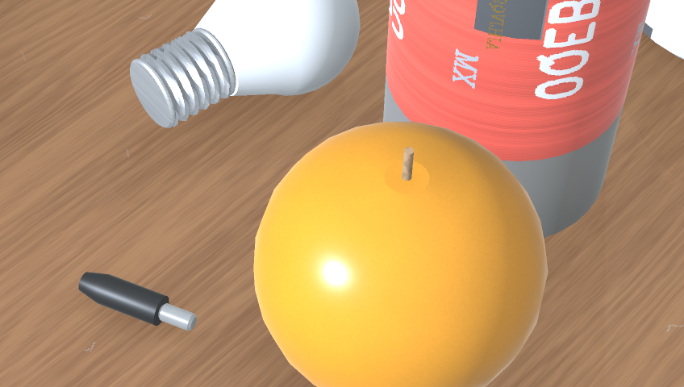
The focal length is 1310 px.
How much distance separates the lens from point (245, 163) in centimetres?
44.3

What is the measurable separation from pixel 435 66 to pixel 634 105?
117mm

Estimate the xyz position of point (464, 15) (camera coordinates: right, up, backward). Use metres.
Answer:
(0.033, 0.048, -0.355)

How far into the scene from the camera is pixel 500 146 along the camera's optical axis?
1.270 ft

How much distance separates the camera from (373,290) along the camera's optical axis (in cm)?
33.0

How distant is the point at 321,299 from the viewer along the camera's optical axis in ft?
1.098

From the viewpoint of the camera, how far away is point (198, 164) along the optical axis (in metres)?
0.442

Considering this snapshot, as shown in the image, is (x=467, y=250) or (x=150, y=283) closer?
(x=467, y=250)

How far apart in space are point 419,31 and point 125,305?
120 mm

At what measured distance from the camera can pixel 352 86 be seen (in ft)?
1.533

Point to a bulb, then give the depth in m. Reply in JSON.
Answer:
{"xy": [247, 55], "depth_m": 0.428}

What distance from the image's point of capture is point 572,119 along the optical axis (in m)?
0.382

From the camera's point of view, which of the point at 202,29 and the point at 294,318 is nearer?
the point at 294,318

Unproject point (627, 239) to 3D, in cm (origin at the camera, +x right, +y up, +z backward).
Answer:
(9.2, -1.5, -42.4)

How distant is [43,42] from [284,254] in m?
0.180

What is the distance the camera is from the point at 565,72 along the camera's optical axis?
36.6 centimetres

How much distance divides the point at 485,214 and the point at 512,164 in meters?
0.058

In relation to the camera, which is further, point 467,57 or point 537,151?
point 537,151
